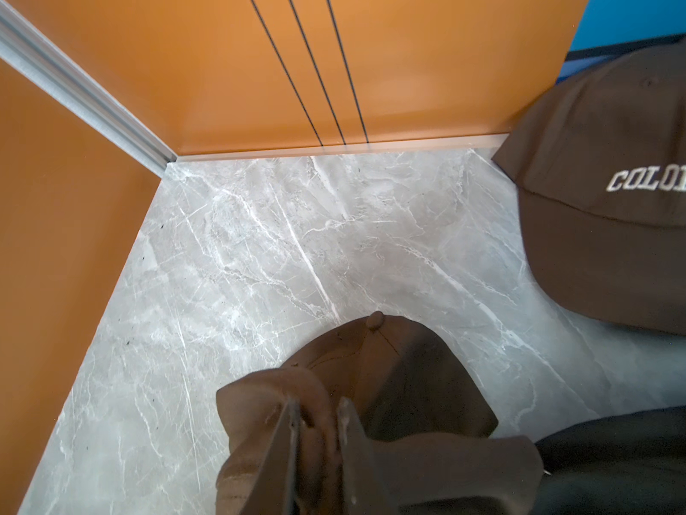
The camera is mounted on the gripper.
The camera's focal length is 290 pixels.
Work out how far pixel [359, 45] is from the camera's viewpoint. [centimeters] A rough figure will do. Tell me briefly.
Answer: Its depth is about 29 cm.
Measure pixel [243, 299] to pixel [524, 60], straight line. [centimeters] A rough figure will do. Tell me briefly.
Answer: My estimate is 39 cm.
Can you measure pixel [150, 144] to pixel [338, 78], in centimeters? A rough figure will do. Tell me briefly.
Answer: They're about 39 cm apart.
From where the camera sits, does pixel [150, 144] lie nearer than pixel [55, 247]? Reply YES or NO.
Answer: NO.
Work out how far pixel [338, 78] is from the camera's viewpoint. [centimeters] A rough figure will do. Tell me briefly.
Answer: I'd say 33 cm.
